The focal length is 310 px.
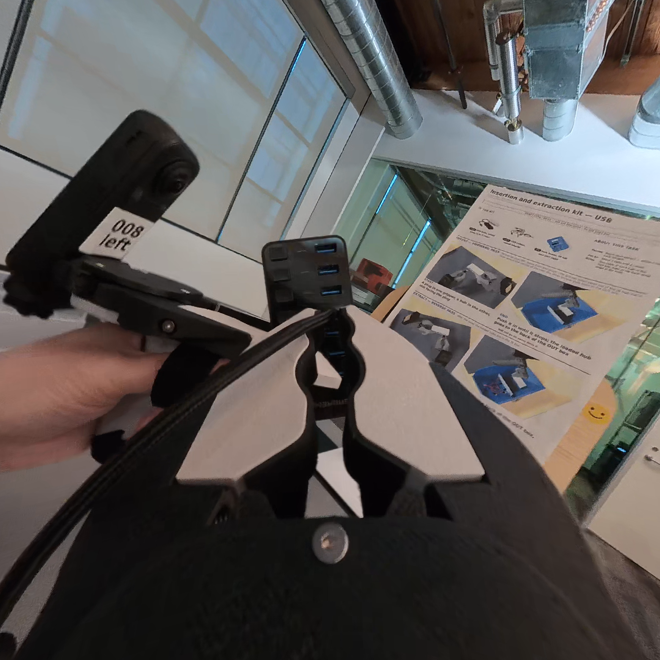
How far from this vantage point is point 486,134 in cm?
274.5

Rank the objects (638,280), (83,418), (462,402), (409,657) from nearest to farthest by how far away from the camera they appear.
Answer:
(409,657) → (462,402) → (83,418) → (638,280)

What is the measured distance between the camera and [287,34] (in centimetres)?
265.9

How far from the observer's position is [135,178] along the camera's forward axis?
0.16 metres

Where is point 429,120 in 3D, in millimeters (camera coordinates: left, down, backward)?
(-1023, -2127, -3093)

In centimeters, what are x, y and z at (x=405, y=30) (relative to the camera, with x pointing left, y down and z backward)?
(-73.4, -289.8, -294.3)

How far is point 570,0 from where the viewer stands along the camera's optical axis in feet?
4.90

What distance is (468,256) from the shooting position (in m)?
0.50

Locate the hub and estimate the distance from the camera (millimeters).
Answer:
(307, 273), 180 millimeters

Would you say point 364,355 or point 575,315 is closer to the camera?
point 364,355

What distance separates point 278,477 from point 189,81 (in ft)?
10.47

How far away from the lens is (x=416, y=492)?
0.201 ft

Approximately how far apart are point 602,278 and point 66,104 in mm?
2935

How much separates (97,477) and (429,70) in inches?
170.43

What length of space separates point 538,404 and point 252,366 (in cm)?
41.1

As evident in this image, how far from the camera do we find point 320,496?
1.471ft

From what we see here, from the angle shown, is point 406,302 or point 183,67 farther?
point 183,67

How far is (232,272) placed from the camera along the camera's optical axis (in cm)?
329.8
